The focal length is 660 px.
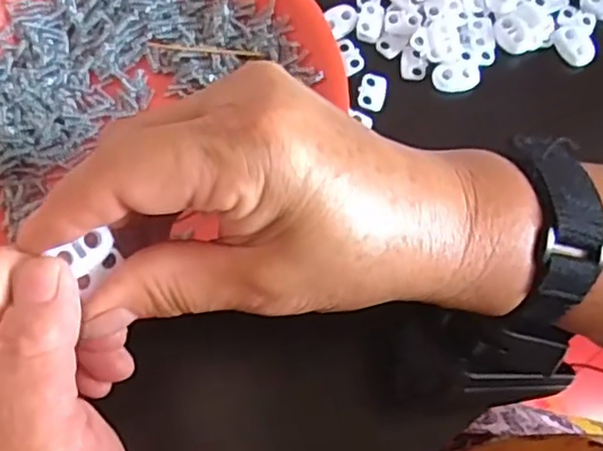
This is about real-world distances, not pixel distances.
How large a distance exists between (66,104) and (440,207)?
197 mm

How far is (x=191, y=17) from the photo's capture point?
33.1cm

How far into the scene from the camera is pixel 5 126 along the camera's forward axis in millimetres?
304

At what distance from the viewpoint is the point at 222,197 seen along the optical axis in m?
0.175

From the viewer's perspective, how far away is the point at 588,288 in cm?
23.4

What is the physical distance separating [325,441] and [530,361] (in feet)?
0.672

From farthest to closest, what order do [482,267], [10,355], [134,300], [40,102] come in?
[40,102], [482,267], [134,300], [10,355]

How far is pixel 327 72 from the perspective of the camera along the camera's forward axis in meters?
0.308

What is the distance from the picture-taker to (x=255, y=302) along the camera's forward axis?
198mm

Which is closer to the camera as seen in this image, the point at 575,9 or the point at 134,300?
the point at 134,300

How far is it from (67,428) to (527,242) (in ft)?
0.501

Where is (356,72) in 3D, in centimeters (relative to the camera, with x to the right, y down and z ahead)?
(2.7, -7.6, 33.4)

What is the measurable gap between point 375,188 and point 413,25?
0.574 feet

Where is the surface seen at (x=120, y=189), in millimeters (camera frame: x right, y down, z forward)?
(-48, -10, 174)

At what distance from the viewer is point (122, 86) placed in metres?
0.324

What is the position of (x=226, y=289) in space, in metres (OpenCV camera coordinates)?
(-0.022, 0.019, 0.196)

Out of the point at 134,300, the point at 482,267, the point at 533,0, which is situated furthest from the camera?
the point at 533,0

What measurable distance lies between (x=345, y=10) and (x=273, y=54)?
0.161 feet

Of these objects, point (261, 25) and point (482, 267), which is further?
point (261, 25)

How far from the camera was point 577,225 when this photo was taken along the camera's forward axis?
22.6 cm

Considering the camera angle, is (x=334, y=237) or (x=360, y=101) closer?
(x=334, y=237)

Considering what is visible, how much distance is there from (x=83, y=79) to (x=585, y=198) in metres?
0.231

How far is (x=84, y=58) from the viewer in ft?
1.064
